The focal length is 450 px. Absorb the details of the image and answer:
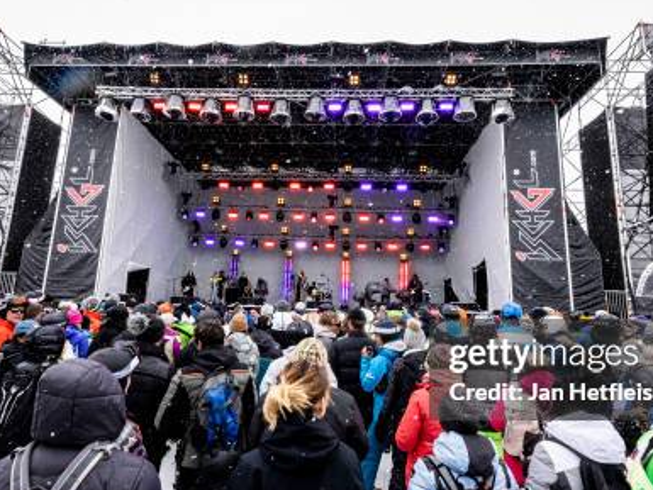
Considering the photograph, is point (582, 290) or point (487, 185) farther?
point (487, 185)

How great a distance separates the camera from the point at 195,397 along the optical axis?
8.95 ft

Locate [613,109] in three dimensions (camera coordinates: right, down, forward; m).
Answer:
(7.66, -3.61, 11.80)

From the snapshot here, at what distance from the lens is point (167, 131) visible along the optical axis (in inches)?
634

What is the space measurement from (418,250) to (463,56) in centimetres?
994

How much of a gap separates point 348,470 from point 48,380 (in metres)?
1.06

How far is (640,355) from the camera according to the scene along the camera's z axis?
2487 millimetres

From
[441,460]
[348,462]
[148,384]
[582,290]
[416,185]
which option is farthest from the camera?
[416,185]

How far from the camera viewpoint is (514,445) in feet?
9.06

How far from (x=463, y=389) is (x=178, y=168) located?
18.3m

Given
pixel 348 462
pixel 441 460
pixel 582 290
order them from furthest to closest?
pixel 582 290, pixel 441 460, pixel 348 462

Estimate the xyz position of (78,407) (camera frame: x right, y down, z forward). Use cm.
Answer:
(-78, 52, 141)

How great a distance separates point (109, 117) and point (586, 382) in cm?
1358

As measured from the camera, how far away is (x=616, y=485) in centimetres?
201

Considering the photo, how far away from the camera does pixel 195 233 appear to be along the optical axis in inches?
794

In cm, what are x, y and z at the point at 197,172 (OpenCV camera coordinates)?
(-560, -317, 1967)

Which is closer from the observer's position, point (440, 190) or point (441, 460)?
point (441, 460)

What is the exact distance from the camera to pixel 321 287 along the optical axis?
1952 cm

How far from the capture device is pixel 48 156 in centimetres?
1427

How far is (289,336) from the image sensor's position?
19.2 ft

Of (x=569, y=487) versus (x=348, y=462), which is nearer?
(x=348, y=462)

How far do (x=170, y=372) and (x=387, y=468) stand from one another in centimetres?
294

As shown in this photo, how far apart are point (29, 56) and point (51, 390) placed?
1397 cm
